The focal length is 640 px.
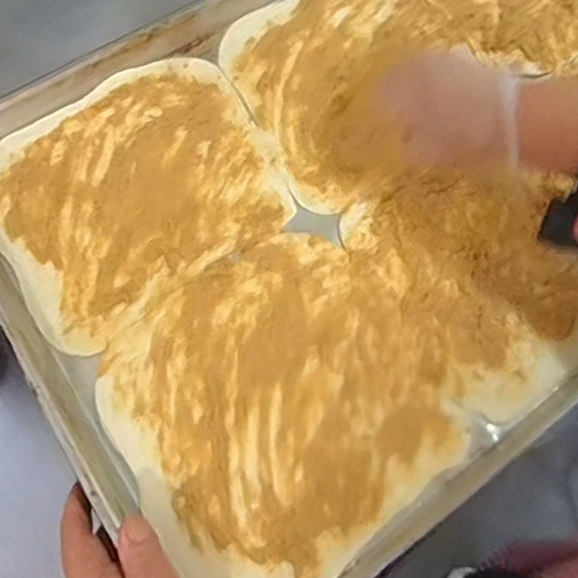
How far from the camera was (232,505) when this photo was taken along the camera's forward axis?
406 millimetres

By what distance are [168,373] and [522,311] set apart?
23.7 centimetres

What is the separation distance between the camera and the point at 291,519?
40.2 cm

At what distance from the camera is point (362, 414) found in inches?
16.54

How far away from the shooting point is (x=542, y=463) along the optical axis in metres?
1.257

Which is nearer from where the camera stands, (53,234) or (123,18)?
(53,234)

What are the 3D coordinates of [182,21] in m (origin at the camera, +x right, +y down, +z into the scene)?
(-0.082, -0.213, 0.500)

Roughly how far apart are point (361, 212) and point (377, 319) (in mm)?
80

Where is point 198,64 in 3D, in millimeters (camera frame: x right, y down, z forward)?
(-70, -180, 505)

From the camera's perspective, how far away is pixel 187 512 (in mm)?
406

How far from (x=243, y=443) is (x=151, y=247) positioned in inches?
5.78

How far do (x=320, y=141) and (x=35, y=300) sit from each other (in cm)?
22.4

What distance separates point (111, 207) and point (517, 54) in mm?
341

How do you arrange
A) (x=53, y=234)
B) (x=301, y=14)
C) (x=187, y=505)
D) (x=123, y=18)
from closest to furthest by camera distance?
(x=187, y=505), (x=53, y=234), (x=301, y=14), (x=123, y=18)

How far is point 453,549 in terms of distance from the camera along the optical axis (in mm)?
1286

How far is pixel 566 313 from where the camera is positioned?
426mm

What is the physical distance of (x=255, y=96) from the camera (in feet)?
1.611

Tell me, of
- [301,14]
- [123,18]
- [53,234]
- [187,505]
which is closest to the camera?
[187,505]

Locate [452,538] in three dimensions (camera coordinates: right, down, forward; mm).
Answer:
(330, 485, 1290)

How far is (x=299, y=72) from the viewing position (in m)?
0.497

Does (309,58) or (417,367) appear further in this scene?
(309,58)

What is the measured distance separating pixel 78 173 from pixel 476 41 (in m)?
0.333

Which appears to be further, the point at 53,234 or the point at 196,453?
the point at 53,234
